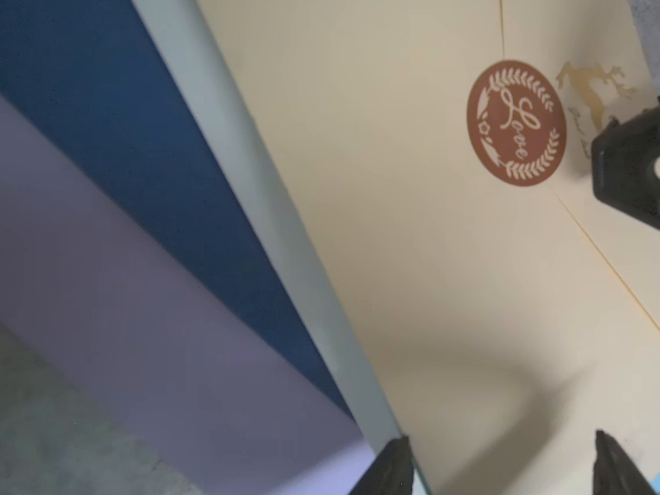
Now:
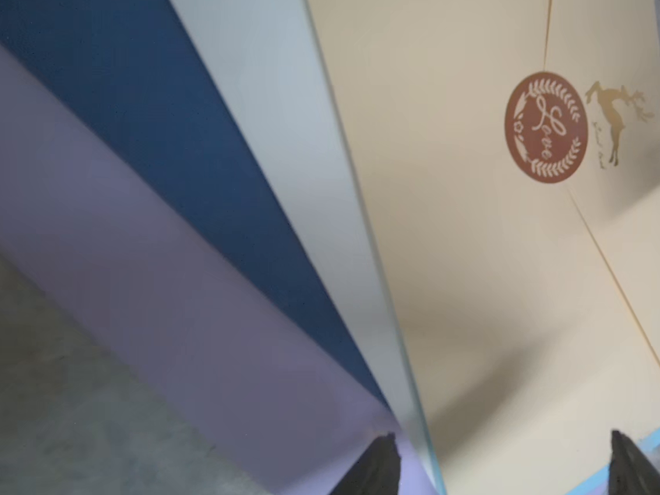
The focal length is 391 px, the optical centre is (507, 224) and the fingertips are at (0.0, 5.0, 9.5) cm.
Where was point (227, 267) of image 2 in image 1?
[179, 270]
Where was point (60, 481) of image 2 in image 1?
out of view
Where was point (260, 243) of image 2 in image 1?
[215, 247]
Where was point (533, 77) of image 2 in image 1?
[493, 68]
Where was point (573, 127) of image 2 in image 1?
[548, 117]
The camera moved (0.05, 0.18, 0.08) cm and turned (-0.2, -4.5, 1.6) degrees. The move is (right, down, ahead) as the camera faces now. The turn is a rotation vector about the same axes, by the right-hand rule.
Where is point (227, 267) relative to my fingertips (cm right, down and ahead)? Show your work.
Same point in image 1: (179, 270)
Lens distortion: small
Without the rotation = (179, 270) rotated by (0.2, 4.5, -1.6) degrees = (230, 274)
Shift in y = 274 - 267 = 7 px, too small to triangulate
Estimated depth ≈ 9.3 cm
Right of the camera = (x - centre x) · depth / focal length = (227 - 507) · 9.3 / 391 = -6.7 cm
Down from the camera = (y - centre y) · depth / focal length = (267 - 224) · 9.3 / 391 = 1.0 cm
From the fingertips = (right, down, depth) - fingertips = (-6.7, 1.0, 9.3) - (0.0, 5.0, 9.5) = (-6.7, -4.0, -0.2) cm
Between the fingers? no
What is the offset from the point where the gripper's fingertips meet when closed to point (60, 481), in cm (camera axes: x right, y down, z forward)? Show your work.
Same point in image 1: out of view, so can't triangulate
Estimated depth ≈ 8.4 cm
Right of the camera ≈ -9.6 cm
Down from the camera ≈ 5.2 cm
From the fingertips = (right, down, depth) - fingertips = (-9.6, 5.2, 8.4) - (0.0, 5.0, 9.5) = (-9.6, 0.2, -1.1) cm
Between the fingers? no
